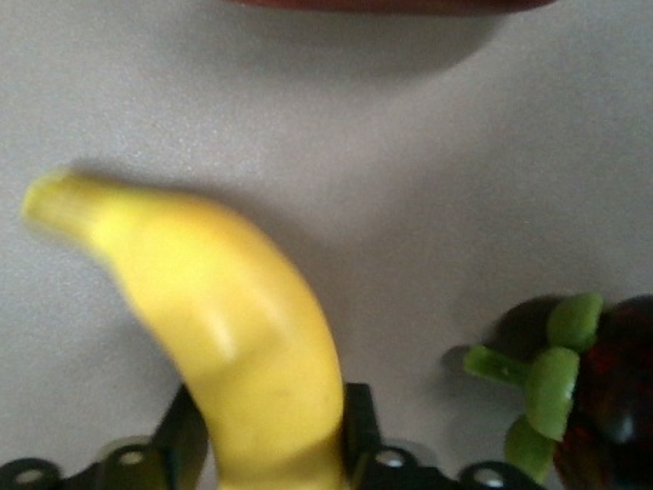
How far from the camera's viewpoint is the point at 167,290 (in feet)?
0.427

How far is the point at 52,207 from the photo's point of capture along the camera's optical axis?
0.146m

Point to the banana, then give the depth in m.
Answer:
[227, 319], 0.128 m

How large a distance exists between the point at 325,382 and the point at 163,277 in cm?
4.6

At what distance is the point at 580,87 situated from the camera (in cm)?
15.0

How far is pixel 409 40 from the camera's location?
147 millimetres

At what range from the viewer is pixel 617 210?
158 millimetres

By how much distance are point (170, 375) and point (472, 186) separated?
0.345 ft

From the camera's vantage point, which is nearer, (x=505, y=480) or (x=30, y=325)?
(x=505, y=480)

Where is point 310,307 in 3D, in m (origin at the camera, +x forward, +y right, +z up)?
(0.138, -0.004, -0.015)

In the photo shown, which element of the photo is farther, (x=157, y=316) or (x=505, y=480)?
(x=157, y=316)

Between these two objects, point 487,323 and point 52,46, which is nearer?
point 52,46

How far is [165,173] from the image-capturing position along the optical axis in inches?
6.07

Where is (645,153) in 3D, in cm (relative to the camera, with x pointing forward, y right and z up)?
(15.4, 8.8, 2.5)

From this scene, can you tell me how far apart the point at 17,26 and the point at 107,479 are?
118 millimetres

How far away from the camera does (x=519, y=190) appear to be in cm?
15.6

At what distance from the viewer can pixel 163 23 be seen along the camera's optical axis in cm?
14.5

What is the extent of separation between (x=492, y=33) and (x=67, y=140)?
0.120 metres
